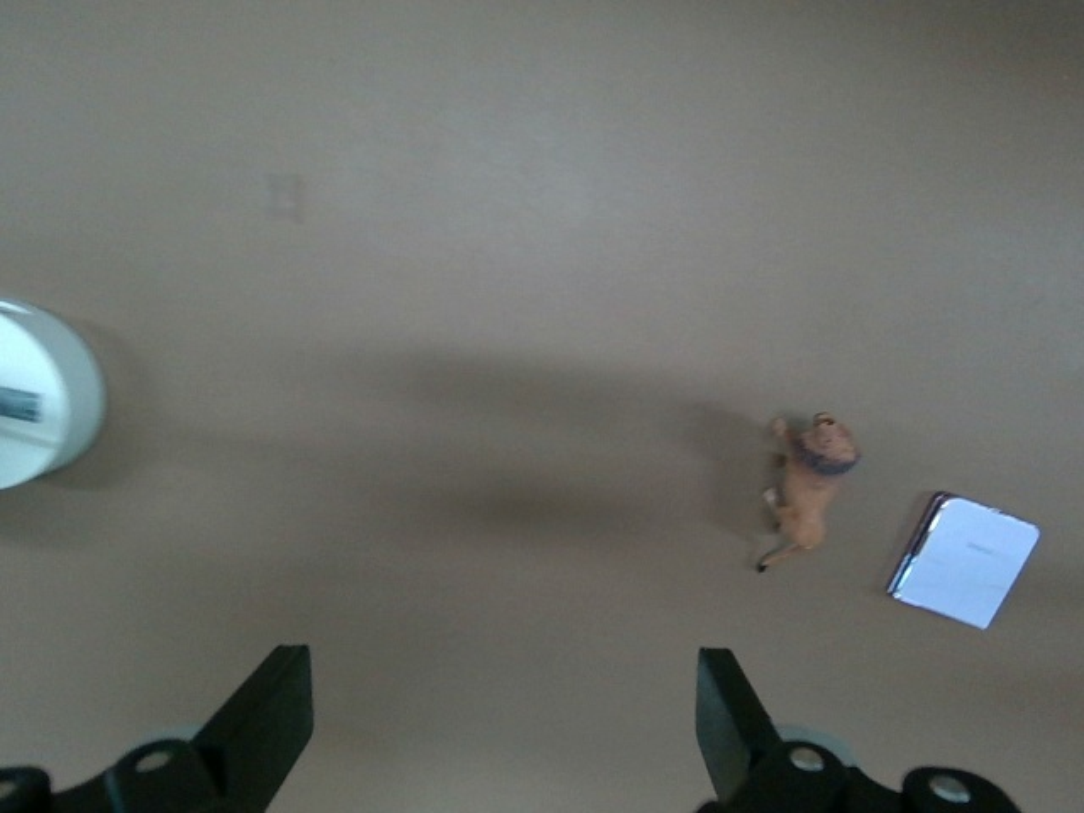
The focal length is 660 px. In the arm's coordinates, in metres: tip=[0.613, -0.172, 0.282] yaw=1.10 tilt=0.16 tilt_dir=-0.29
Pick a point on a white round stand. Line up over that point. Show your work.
White round stand: at (51, 376)
Where the gripper would land: (519, 402)
Error right in the picture ≈ -0.282 m
Error up in the picture ≈ 0.030 m
Picture right, in the arm's axes = (cos(yaw), sin(yaw)) = (cos(1.10), sin(1.10)) = (0.454, 0.891)
Picture up, in the arm's axes = (-sin(yaw), cos(yaw)) = (-0.891, 0.454)
Move = error right × picture right + error up × picture up = -0.282 × (0.454, 0.891) + 0.030 × (-0.891, 0.454) = (-0.155, -0.238) m
New position = tip + move = (0.613, -0.172) + (-0.155, -0.238) = (0.458, -0.410) m
Distance to move = √((-0.155)² + (-0.238)²) = 0.284 m
Lined up to begin with (within 0.02 m)? 0.284 ≥ 0.02, so no
